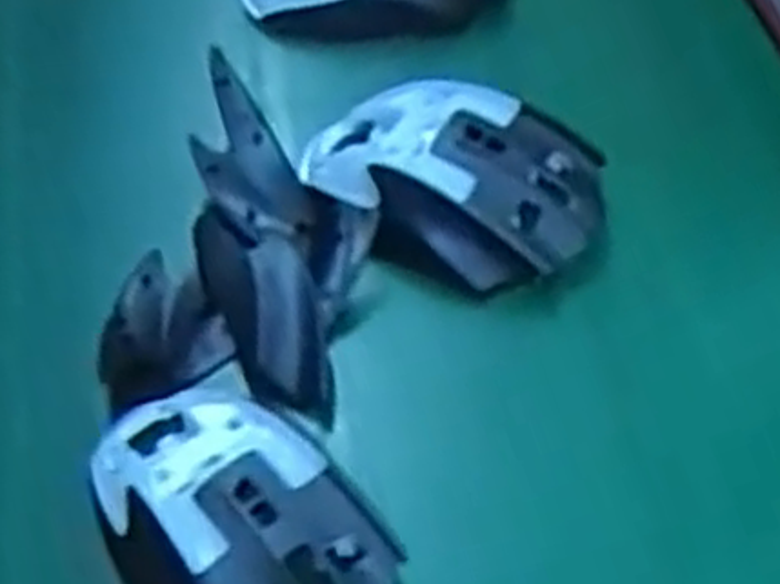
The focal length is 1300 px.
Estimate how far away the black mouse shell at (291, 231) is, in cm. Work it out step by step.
Opposite edges: (212, 47), (327, 429)
True size ≈ 15.1 cm
Size in the image = √((327 − 212)² + (429 − 47)²) = 399 px
Distance = focal length × true size ÷ size in the image = 1300 × 15.1 ÷ 399 = 49.2 cm
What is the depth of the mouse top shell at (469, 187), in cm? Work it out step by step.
Opposite edges: (324, 129), (600, 244)
True size ≈ 11.2 cm
Size in the image = √((600 − 324)² + (244 − 129)²) = 299 px
Distance = focal length × true size ÷ size in the image = 1300 × 11.2 ÷ 299 = 48.7 cm
